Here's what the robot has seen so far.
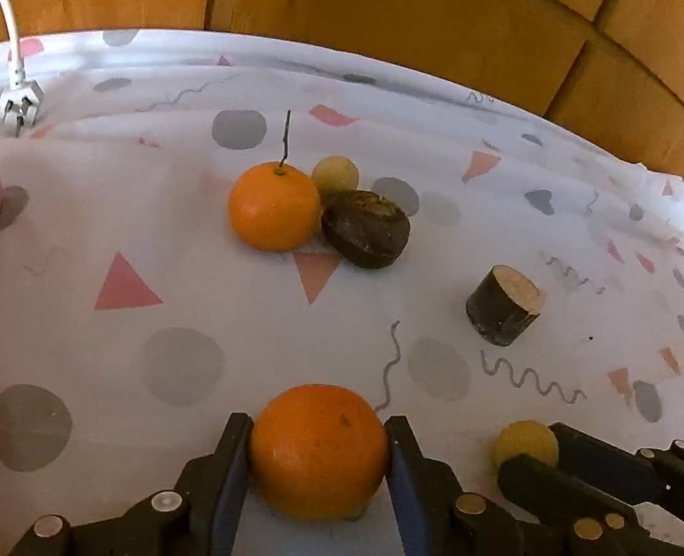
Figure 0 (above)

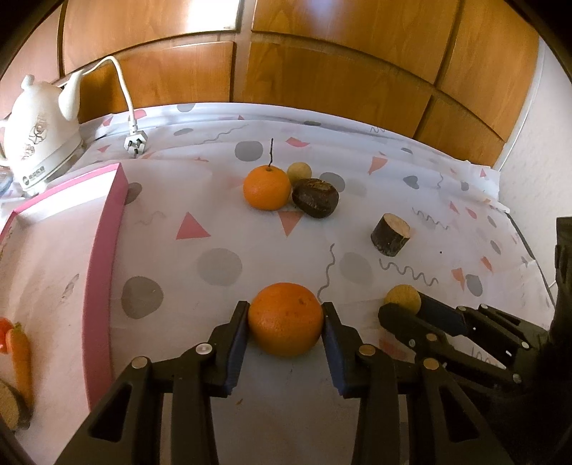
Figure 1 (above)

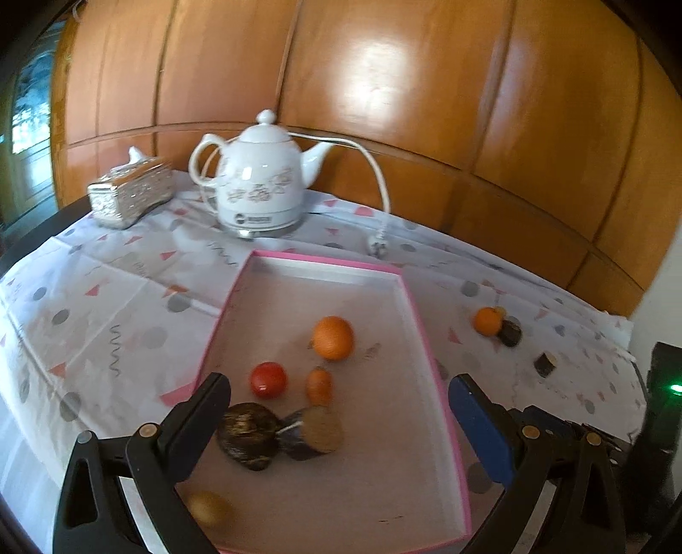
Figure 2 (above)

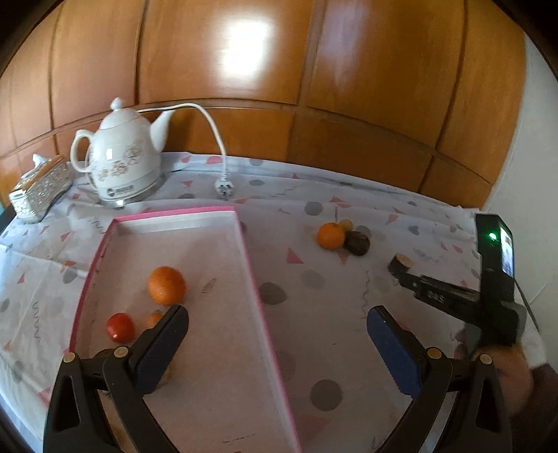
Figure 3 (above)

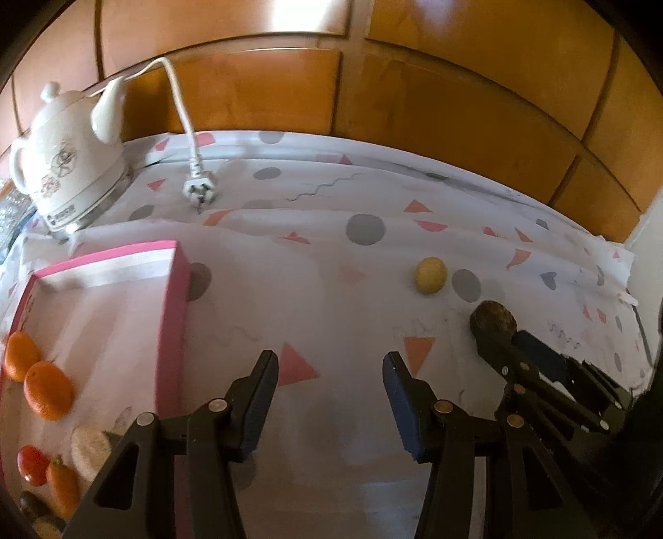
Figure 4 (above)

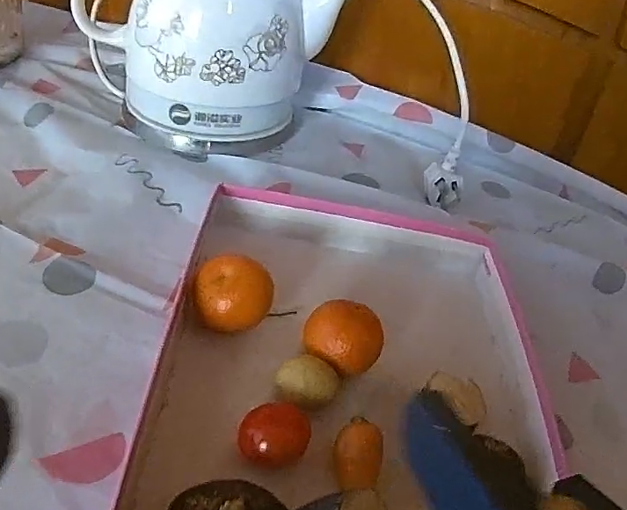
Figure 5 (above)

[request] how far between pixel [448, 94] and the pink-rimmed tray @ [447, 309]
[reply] 28.1 centimetres
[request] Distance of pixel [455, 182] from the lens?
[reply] 43.1 centimetres
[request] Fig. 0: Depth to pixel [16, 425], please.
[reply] 9.0 centimetres
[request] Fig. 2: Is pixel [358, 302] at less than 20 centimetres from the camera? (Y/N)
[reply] N
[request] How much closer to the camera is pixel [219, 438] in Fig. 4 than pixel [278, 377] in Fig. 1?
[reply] 4.2 centimetres
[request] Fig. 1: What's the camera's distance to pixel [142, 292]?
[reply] 11.7 centimetres
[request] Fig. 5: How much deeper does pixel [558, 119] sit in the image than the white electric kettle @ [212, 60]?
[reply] 13.9 centimetres
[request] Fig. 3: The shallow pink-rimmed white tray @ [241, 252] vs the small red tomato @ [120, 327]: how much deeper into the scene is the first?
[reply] 9.8 centimetres
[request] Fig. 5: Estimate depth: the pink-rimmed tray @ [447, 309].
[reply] 32.9 centimetres
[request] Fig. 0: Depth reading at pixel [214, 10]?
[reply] 29.1 centimetres
